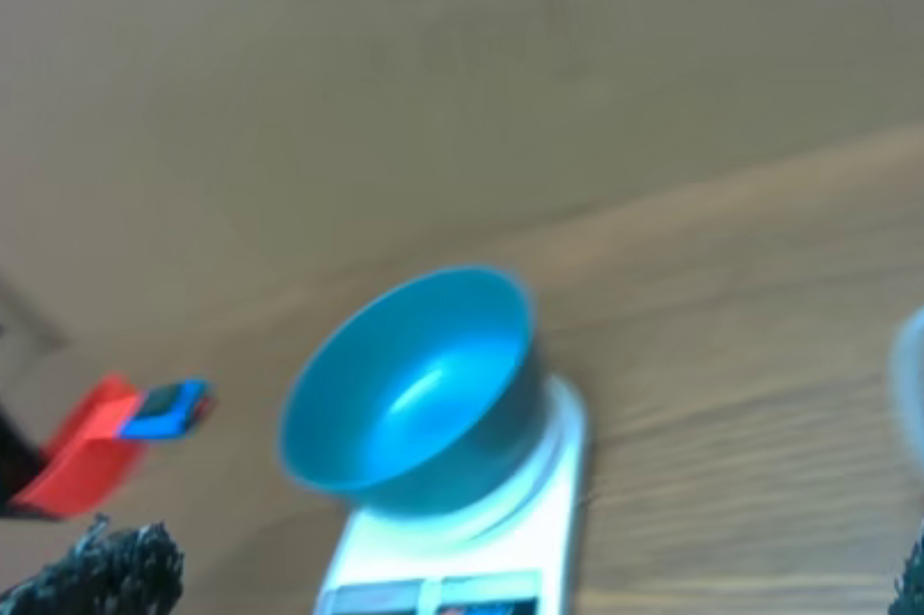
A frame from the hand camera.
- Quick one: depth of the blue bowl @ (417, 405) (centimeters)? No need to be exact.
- 51 cm.
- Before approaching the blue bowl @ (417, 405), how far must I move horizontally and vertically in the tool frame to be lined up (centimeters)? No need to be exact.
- Left: 9 cm / down: 21 cm.
